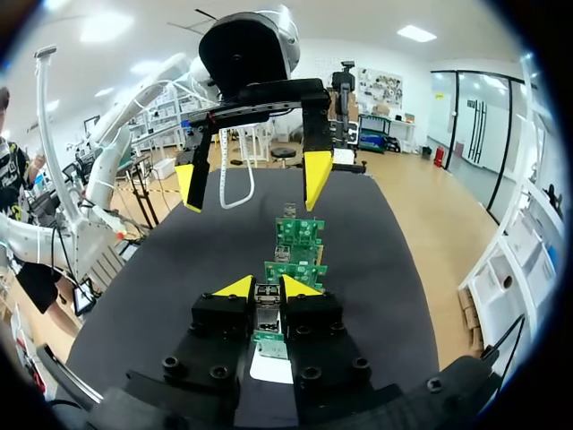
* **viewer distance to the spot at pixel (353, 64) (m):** 1.743
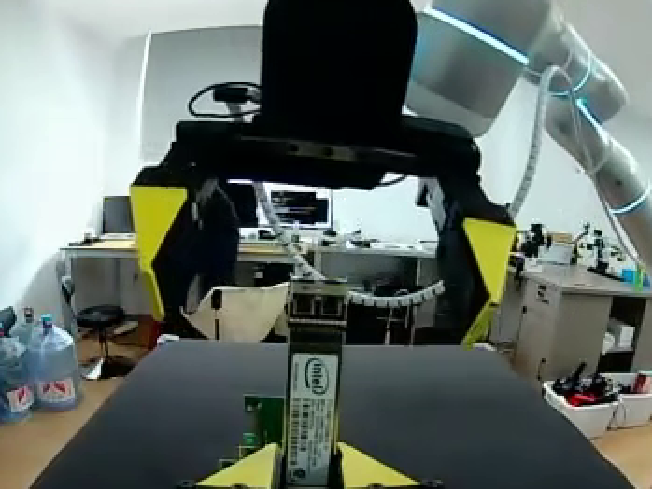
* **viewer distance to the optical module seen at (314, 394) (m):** 0.108
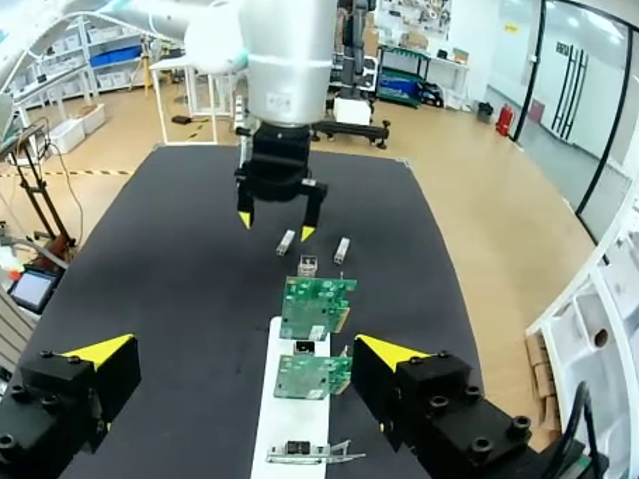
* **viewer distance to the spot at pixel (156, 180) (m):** 0.576
